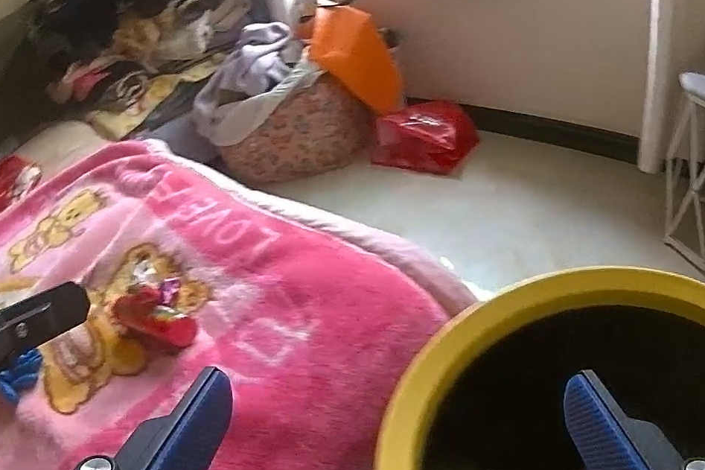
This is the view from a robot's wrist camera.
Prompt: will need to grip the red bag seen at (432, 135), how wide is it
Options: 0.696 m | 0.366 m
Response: 0.366 m

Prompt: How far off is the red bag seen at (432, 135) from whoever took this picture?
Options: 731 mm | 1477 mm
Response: 1477 mm

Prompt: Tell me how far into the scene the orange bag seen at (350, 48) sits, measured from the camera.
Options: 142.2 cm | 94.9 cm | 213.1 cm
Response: 142.2 cm

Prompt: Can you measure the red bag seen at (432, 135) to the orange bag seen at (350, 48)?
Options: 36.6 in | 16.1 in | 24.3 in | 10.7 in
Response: 16.1 in

